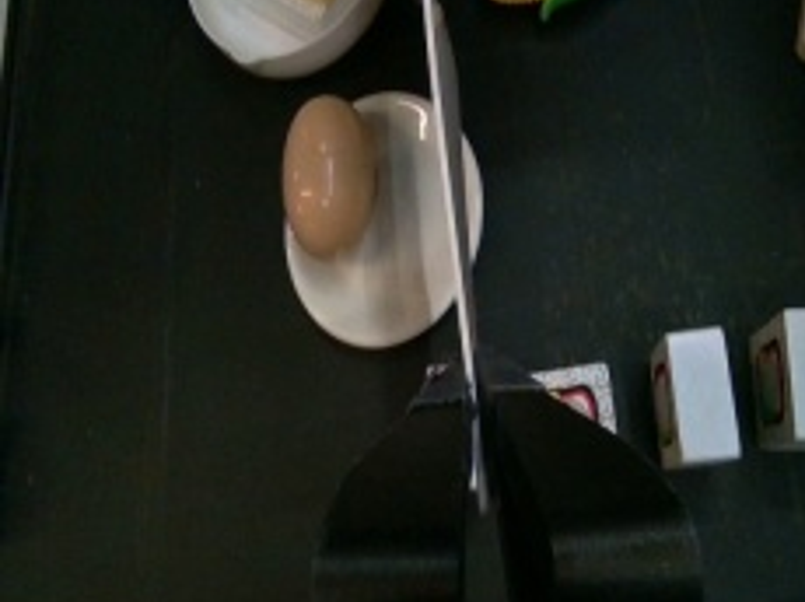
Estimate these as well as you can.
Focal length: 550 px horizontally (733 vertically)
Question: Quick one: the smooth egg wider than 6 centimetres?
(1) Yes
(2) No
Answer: 2

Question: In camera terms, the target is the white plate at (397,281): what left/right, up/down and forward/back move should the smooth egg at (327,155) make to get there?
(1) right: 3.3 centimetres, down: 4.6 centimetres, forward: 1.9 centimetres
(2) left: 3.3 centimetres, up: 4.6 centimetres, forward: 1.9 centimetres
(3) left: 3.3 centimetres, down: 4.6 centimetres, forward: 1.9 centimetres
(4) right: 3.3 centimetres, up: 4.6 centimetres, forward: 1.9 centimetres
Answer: 1

